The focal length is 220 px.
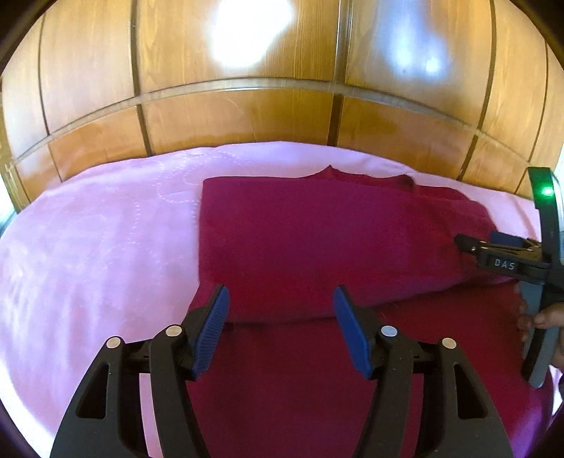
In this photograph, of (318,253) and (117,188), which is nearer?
(318,253)

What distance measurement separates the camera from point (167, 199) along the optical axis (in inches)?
10.21

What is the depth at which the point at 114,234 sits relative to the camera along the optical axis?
0.211 m

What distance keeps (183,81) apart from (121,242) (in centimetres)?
30.9

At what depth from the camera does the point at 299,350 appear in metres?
0.135

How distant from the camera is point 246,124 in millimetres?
372

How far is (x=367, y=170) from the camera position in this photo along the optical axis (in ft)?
1.164

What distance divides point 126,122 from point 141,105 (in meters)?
0.059

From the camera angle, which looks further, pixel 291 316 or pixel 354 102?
pixel 354 102

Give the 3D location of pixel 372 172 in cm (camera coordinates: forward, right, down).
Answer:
(35.3, 15.9, -10.8)

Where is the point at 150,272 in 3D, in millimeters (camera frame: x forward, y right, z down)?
(182, -130, 39)

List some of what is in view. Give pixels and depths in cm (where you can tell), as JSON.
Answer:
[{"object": "maroon garment", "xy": [317, 240], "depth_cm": 18.5}, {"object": "green indicator light", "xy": [546, 192]}, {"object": "glossy wooden panelled headboard", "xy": [247, 106], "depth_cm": 34.8}, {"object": "pink bedspread", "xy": [99, 247], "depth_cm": 19.5}]

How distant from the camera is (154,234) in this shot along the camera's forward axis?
0.709 ft

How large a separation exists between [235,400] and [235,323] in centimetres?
5.8

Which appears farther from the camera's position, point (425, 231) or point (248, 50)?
point (248, 50)

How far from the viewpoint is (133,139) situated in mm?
363

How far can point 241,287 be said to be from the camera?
15.9 cm

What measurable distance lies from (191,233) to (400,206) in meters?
0.227
